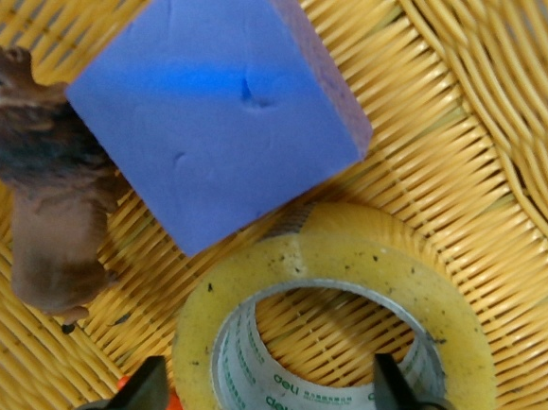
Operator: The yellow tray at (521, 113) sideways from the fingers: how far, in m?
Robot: Right by 0.09 meters
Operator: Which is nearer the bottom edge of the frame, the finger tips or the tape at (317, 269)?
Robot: The finger tips
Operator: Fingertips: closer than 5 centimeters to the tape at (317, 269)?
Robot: No
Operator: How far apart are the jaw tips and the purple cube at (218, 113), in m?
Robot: 0.12 meters
